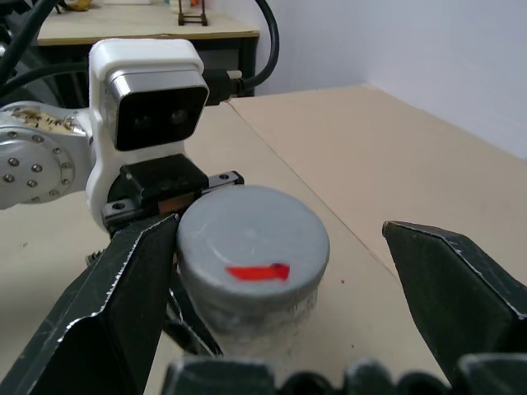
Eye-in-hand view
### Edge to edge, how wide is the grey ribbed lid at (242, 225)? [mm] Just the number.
43

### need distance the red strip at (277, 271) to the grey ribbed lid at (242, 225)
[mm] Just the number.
19

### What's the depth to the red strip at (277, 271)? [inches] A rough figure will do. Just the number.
3

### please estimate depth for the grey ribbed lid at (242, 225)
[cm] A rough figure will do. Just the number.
10

